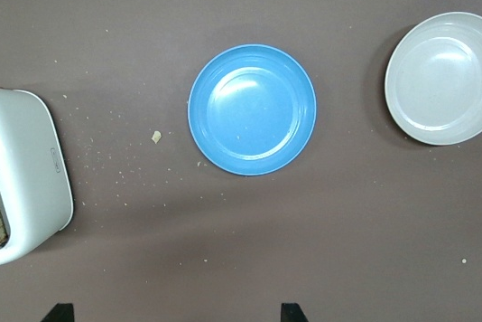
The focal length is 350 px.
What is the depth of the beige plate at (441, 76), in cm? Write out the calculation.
Physical size: about 19.6 cm
Edges: (435, 15), (435, 145)
Size in pixels = 145 - 15 = 130 px
Distance from the camera = focal length * physical size / size in pixels = 350 * 19.6 / 130 = 52.8 cm
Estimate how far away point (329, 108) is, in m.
0.56
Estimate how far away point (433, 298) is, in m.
0.62
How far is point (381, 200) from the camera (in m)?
0.59
